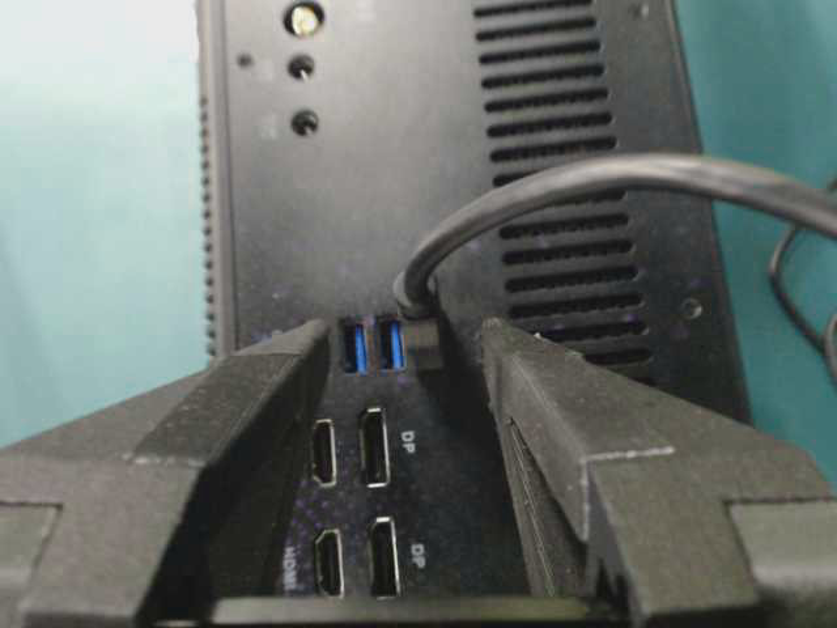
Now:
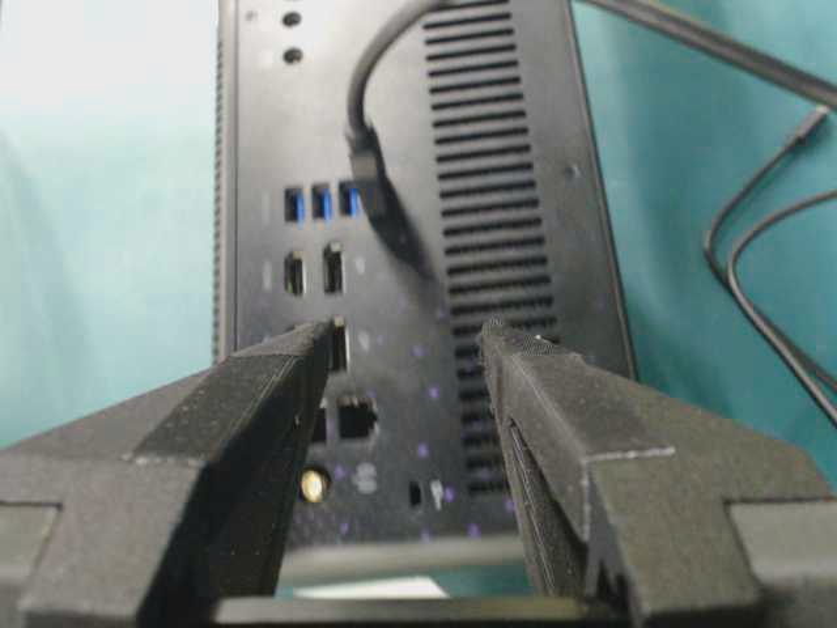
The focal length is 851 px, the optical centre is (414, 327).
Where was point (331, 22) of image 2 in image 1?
[356, 72]
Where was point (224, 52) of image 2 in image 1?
[209, 113]
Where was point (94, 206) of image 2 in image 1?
[46, 212]
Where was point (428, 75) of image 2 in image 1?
[491, 155]
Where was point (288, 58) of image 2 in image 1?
[299, 125]
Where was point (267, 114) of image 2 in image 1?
[274, 209]
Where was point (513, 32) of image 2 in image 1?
[605, 92]
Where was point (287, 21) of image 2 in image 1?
[295, 68]
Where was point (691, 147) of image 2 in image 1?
[755, 143]
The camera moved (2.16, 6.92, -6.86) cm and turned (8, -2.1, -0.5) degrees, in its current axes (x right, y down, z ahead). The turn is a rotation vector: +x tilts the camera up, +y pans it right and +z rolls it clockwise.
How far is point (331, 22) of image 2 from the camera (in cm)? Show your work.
Match in image 1: (356, 72)
Lens distortion: small
Without the rotation = (356, 72) rotated by (-8, 2.1, 0.5) degrees = (390, 197)
Disparity in y = 197 - 22 = 175 px
Pixels from centre = 197 - 327 = -130 px
Depth = (focal length * move down - pixels from centre * move ahead) / disparity = (851 * 6.92 - (-130) * (-6.86)) / 175 = (5888.92 - 891.8) / 175 = 4997.12 / 175 = 28.6 cm
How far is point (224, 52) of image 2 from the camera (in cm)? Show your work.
Match in image 1: (209, 113)
Lens distortion: small
Without the rotation = (209, 113) rotated by (-8, 2.1, 0.5) degrees = (248, 235)
Disparity in y = 235 - 52 = 183 px
Pixels from centre = 235 - 327 = -92 px
Depth = (focal length * move down - pixels from centre * move ahead) / disparity = (851 * 6.92 - (-92) * (-6.86)) / 183 = (5888.92 - 631.12) / 183 = 5257.8 / 183 = 28.7 cm
